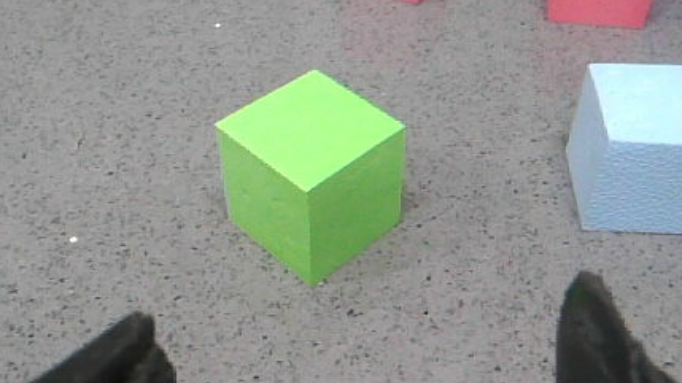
Input: Verify: width of the green cube > 6 centimetres?
Output: Yes.
Input: Say the depth of the green cube. Say it as you would aloud.
Output: Thirty-three centimetres.
